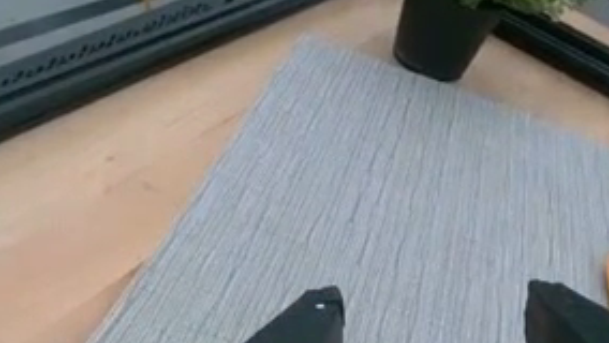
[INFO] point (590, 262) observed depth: 0.44 m.
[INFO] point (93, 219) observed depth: 0.37 m.
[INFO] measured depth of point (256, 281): 0.36 m.
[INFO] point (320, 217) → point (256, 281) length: 0.07 m.
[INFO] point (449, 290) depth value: 0.39 m.
